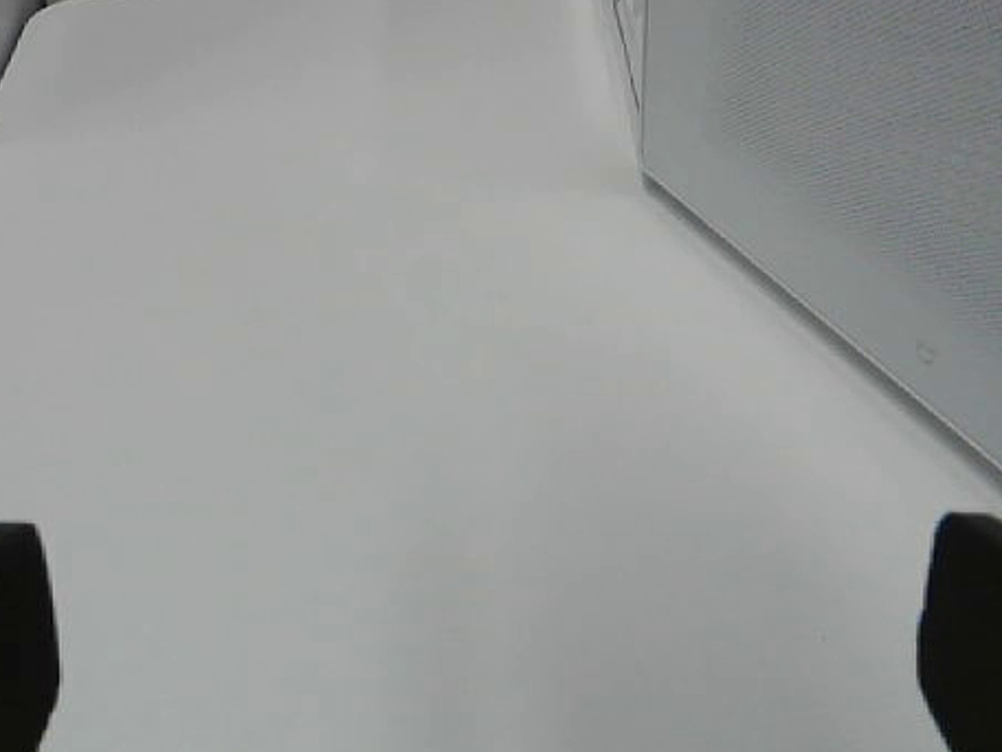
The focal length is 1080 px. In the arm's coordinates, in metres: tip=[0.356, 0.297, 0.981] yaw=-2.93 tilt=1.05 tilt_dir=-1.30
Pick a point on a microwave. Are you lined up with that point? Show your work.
Microwave: at (913, 51)
Going straight down, the gripper lands: below the image
Error right in the image ~ 0.127 m
Error up in the image ~ 0.238 m
Image right, in the arm's axes = (cos(yaw), sin(yaw)) = (cos(-2.93), sin(-2.93)) = (-0.978, -0.210)
Image up, in the arm's axes = (-sin(yaw), cos(yaw)) = (0.210, -0.978)
Move = error right * image right + error up * image up = 0.127 * (-0.978, -0.210) + 0.238 * (0.210, -0.978) = (-0.074, -0.259) m
Target = tip + move = (0.356, 0.297) + (-0.074, -0.259) = (0.282, 0.038) m
Distance to move = sqrt((-0.074)**2 + (-0.259)**2) = 0.269 m
Lined up (within 0.02 m)? 0.269 >= 0.02, so no
